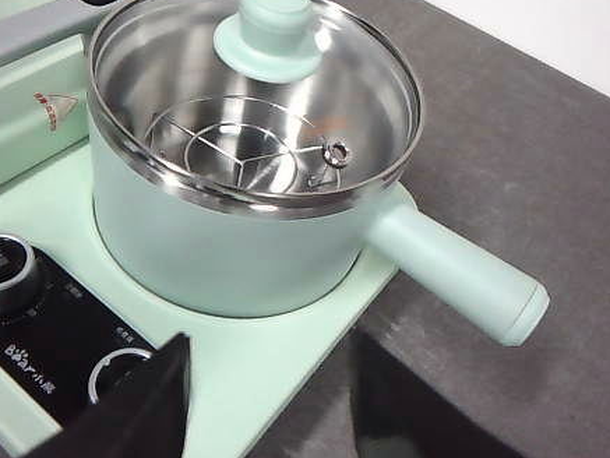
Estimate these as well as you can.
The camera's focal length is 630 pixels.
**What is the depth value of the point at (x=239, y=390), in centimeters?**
around 29.0 centimeters

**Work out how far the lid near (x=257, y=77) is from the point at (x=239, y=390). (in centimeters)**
around 14.1 centimeters

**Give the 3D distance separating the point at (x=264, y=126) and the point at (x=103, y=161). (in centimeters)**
around 9.8 centimeters

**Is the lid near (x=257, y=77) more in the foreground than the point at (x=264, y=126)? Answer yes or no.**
yes

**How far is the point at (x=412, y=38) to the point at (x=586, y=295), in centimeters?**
around 30.4 centimeters

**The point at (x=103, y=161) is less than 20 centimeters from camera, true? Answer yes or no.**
no

